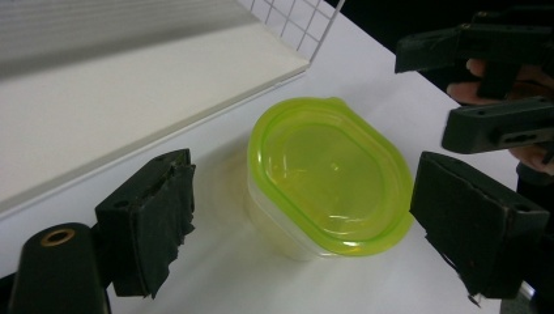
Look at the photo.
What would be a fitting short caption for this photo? Gripper reaching for a lidded container
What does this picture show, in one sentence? A clear plastic container with a translucent green lid sits on a white surface between dark gripper jaws, with a white board and part of a white wire grid behind it.
Range to the tub at pixel 329,177? [centimetres] 16.4 centimeters from the camera.
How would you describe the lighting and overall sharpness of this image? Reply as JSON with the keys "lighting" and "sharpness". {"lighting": "dim, with soft shadows", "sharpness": "slightly soft"}
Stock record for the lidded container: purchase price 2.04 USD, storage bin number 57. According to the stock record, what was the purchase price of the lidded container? The purchase price of the lidded container was 2.04 USD.
